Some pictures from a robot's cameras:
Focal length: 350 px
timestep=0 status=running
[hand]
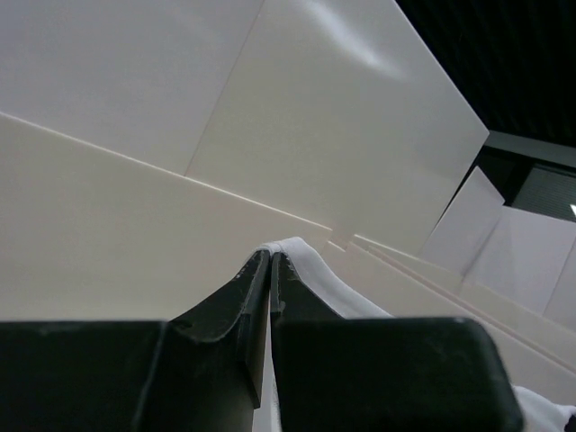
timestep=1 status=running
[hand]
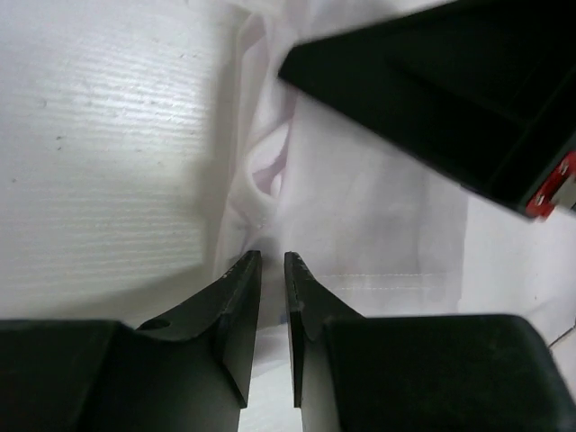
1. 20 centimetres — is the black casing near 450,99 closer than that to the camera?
yes
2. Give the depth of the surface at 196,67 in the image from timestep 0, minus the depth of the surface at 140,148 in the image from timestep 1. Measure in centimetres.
56.4 centimetres
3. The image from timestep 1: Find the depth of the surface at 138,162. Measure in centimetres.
12.6 centimetres
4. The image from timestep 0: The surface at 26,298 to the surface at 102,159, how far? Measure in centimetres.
30.5 centimetres
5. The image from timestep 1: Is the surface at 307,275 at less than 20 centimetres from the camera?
yes
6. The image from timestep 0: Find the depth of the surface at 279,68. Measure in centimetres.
80.3 centimetres
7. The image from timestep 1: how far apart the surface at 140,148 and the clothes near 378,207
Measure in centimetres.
15.2 centimetres
